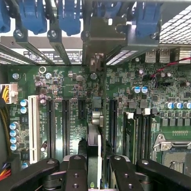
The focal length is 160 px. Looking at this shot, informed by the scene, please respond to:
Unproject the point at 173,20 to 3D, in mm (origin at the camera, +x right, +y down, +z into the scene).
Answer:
(53, -51, 109)

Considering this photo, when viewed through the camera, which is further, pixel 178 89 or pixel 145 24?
pixel 178 89

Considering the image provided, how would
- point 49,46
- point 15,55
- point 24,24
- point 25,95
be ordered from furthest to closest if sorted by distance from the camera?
point 25,95, point 15,55, point 49,46, point 24,24

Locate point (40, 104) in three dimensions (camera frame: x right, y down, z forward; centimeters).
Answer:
(-7.1, 1.2, 19.8)

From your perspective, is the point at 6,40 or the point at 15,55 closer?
the point at 6,40

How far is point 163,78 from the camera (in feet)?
0.694

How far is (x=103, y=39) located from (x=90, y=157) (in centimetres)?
9.1

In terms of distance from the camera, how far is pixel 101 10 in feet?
0.277

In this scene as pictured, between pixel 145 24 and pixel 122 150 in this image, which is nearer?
pixel 145 24

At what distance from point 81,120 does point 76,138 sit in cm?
2.6

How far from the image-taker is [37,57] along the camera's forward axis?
0.154 m

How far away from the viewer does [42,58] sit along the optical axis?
0.156 meters

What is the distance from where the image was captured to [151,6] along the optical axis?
0.259ft

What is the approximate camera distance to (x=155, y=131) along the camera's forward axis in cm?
21.7

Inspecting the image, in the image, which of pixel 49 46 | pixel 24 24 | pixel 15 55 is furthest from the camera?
pixel 15 55

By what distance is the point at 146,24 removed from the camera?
0.086 meters

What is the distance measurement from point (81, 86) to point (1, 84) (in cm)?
9.5

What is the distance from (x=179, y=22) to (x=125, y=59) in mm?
52

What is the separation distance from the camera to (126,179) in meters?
0.080

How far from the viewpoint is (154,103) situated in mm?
215

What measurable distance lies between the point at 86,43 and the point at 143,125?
15.0cm

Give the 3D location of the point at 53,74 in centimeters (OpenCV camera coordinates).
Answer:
(-5.4, -2.7, 20.0)

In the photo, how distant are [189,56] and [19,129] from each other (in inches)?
8.91
